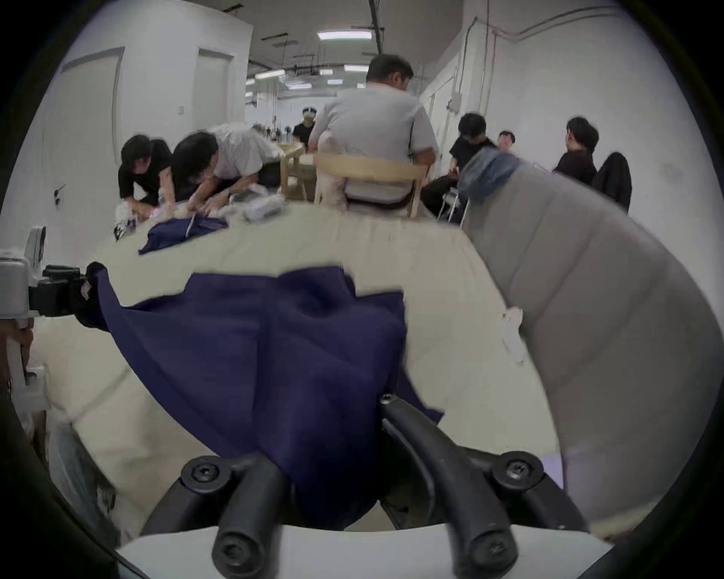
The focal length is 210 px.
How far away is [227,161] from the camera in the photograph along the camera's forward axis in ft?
2.66

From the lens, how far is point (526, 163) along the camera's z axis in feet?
1.32

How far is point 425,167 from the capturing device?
884 mm

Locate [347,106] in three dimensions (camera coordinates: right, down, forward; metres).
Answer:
(-0.063, -0.794, 0.705)

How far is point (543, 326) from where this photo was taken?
349 mm

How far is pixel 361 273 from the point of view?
53.9 centimetres

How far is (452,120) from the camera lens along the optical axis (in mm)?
2616

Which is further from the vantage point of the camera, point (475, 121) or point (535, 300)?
point (475, 121)

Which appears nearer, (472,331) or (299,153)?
(472,331)

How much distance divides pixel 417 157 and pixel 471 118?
104.4 centimetres

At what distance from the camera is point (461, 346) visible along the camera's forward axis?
392 millimetres

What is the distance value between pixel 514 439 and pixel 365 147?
1036 mm

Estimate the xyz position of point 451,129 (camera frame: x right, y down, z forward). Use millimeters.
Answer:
(1477, -2641, 2672)

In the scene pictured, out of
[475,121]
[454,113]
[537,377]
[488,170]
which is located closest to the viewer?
[537,377]

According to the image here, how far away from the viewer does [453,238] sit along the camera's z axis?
0.78 m

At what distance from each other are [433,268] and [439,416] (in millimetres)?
418

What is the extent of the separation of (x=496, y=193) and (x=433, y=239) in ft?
0.93

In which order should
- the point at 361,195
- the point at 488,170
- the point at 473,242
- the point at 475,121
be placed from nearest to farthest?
the point at 488,170
the point at 473,242
the point at 361,195
the point at 475,121

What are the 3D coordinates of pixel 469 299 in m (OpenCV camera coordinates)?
(0.274, 0.025, 0.503)

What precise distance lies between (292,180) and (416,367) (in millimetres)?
1434

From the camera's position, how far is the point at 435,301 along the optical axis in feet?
1.59

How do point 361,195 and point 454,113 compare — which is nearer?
point 361,195

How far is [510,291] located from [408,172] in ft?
2.18
